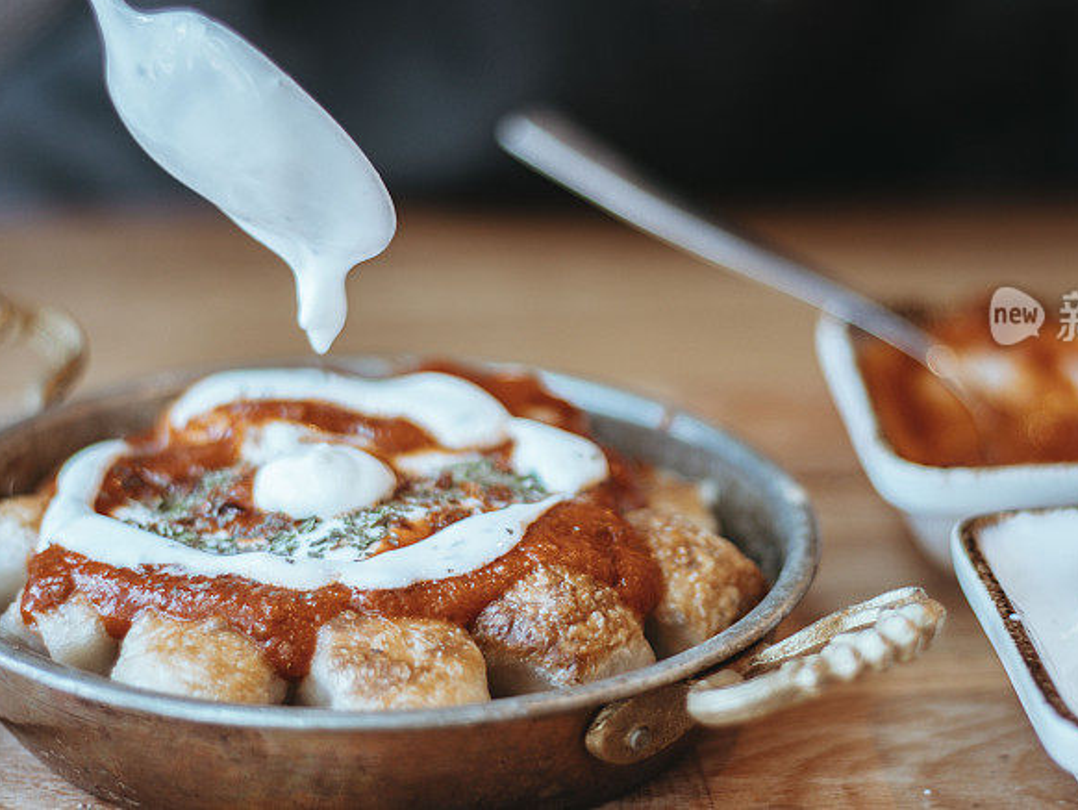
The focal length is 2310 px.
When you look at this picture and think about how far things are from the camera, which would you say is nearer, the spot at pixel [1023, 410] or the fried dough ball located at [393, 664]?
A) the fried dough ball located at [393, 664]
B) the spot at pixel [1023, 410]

A)

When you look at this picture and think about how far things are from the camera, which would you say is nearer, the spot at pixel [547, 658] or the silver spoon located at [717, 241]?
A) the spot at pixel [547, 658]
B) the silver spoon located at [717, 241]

A)

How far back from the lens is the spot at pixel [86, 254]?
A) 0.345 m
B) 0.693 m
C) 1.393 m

B)

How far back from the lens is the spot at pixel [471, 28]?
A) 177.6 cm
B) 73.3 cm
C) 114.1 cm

B)

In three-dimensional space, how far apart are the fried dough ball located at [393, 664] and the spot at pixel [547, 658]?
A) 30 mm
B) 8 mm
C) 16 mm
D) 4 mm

A)

